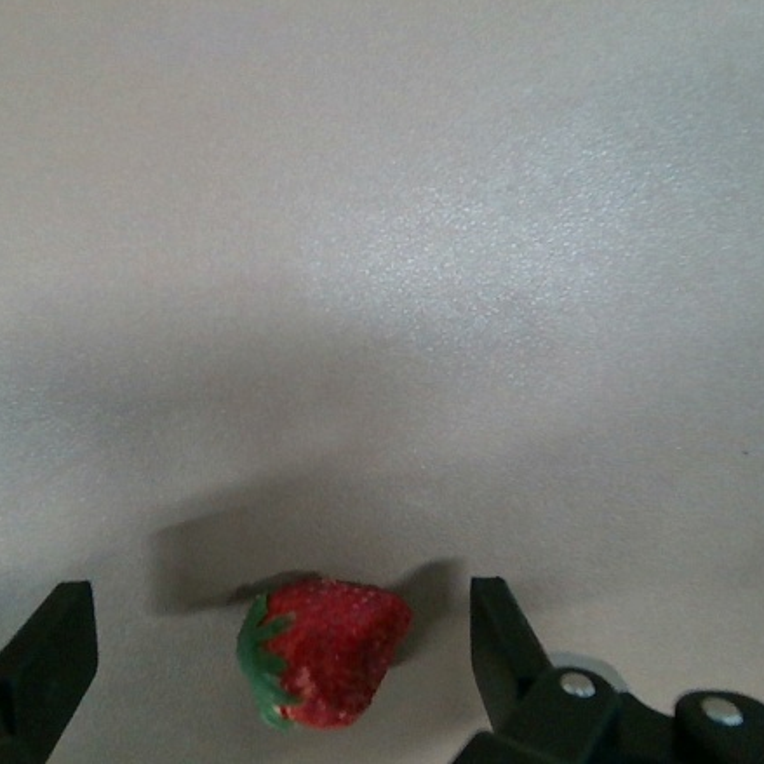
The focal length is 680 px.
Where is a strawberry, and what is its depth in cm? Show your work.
Location: (317, 637)
Opposite edges: (239, 653), (392, 653)
Span in pixels = 392 - 239 = 153 px
Actual span ≈ 3.4 cm
Distance from the camera = focal length * actual span / span in pixels = 680 * 3.4 / 153 = 15.1 cm
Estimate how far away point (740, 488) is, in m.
0.159
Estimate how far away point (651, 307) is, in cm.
15.7
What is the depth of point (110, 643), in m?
0.164
